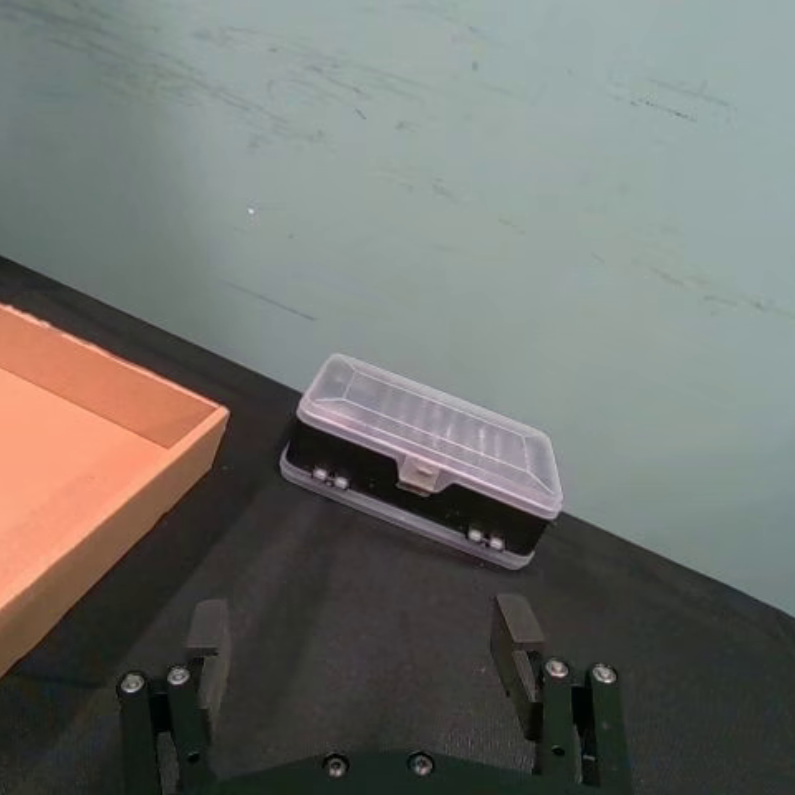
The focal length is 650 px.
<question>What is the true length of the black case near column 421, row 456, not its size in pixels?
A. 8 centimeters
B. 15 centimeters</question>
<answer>B. 15 centimeters</answer>
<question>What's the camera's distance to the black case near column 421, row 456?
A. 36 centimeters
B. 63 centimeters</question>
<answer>A. 36 centimeters</answer>
